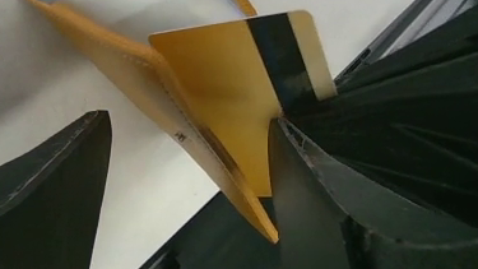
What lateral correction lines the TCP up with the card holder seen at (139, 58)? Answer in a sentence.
Measured sideways from the fingers, the position of the card holder seen at (139, 58) is 1.5 centimetres to the left.
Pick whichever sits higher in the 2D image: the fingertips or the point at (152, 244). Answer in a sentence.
The fingertips are higher in the 2D image.
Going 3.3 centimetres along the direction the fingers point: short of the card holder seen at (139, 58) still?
No.
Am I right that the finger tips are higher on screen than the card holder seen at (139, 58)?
No.
